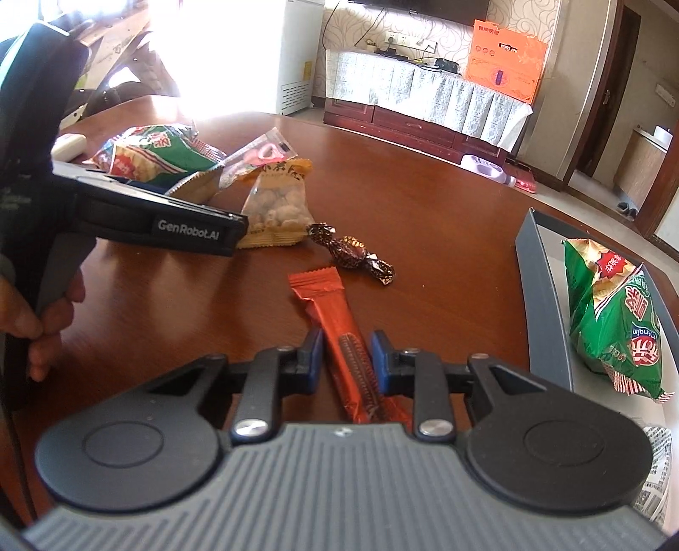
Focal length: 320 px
Query: Where in the image can you see the orange snack stick? Don't guess: give "missing" if it isn't shown.
Result: <339, 322>
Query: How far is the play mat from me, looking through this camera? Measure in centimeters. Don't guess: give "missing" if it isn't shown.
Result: missing
Query: Give a pixel on a grey tray, and its distance along the optical axis in centimeters. Don't guess: give "missing" if it isn't shown.
Result: <540, 305>, 20.4cm
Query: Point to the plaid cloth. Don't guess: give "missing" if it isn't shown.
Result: missing
Query: Find the distance between the point at <437, 177> and the camera. Measure in centimeters.
Result: around 41.0cm
